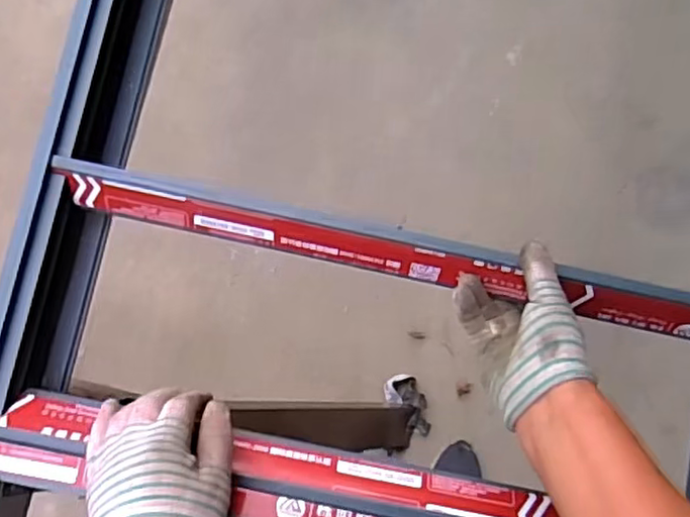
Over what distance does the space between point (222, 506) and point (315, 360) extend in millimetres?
907

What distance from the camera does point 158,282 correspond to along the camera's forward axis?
4.391 ft

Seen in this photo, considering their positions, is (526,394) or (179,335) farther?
(179,335)

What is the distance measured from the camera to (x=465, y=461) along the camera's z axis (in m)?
1.25

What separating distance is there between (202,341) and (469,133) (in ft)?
2.34

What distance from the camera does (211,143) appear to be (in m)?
1.39

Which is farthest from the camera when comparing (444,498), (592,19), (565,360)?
(592,19)

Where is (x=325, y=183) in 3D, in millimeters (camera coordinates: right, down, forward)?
(-41, -163, 1409)

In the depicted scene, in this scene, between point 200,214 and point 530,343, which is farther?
point 200,214

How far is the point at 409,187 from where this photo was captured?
4.605 ft

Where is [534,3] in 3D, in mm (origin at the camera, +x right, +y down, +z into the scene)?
(386, -518, 1305)

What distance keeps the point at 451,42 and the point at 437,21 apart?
0.165ft

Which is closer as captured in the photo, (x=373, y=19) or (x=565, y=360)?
(x=565, y=360)

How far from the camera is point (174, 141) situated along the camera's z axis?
1380mm

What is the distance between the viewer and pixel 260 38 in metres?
1.40

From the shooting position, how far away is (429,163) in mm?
1401

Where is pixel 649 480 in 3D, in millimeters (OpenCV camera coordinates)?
(183, 134, 379)

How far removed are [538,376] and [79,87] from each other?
17.32 inches

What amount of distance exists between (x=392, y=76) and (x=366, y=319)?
1.693 feet

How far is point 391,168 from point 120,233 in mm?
576

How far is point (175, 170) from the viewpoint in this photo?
1385mm

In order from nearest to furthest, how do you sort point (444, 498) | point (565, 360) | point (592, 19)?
point (565, 360)
point (444, 498)
point (592, 19)

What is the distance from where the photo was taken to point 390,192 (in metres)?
1.41
